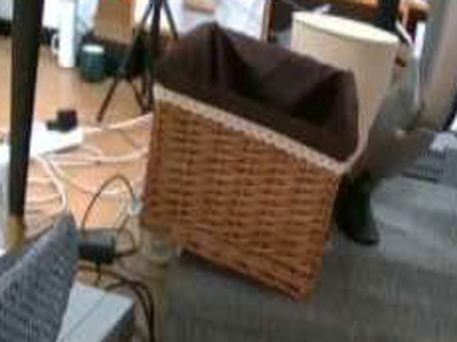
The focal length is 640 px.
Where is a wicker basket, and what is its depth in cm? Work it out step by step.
Pixel: (240, 194)
Edge pixels: (151, 160), (329, 231)
Size in pixels = √((329 - 151)² + (231 - 160)²) = 192 px
Physical size ≈ 29.0 cm
Depth = focal length · physical size / size in pixels = 640 · 29.0 / 192 = 96.7 cm
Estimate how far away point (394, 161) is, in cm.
117.5
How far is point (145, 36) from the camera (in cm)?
242.0
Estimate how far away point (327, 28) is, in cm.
136.4
